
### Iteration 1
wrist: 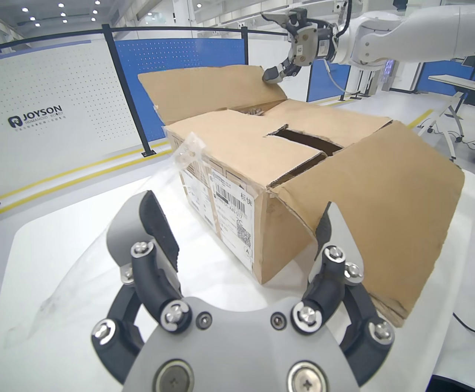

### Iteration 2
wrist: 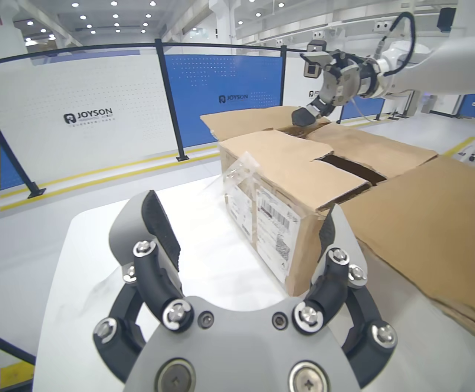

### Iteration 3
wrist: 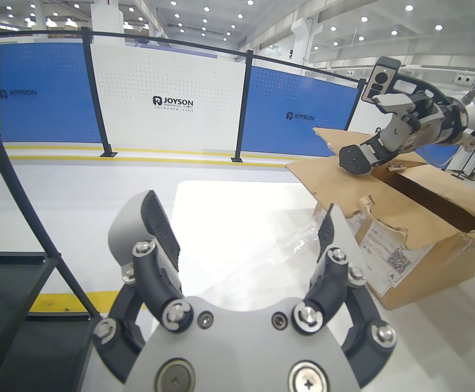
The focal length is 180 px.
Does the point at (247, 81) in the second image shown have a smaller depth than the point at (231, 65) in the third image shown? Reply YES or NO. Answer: NO
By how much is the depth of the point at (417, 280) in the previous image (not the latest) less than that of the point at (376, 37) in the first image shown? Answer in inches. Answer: 7.3
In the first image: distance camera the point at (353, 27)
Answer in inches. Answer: 11.9
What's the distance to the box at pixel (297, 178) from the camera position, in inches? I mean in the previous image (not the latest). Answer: 8.0
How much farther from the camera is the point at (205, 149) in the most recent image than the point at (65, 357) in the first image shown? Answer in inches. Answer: 79.2
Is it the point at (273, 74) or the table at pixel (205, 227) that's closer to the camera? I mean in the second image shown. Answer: table at pixel (205, 227)
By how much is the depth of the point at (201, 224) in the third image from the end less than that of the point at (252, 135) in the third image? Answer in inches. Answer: 73.2
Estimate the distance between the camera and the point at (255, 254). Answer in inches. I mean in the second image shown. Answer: 12.5
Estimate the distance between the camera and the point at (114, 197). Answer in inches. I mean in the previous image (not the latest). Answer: 59.4
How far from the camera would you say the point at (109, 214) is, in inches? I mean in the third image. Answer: 46.0
